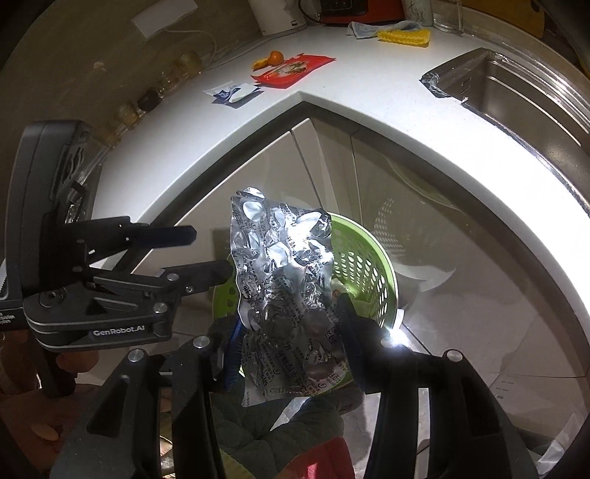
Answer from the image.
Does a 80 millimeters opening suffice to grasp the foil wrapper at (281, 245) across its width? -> Yes.
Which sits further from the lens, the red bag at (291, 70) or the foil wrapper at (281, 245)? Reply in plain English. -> For the foil wrapper at (281, 245) versus the red bag at (291, 70), the deeper object is the red bag.
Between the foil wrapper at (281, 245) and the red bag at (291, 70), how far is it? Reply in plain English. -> Measured in 3D, the distance from the red bag at (291, 70) to the foil wrapper at (281, 245) is 12.0 inches.
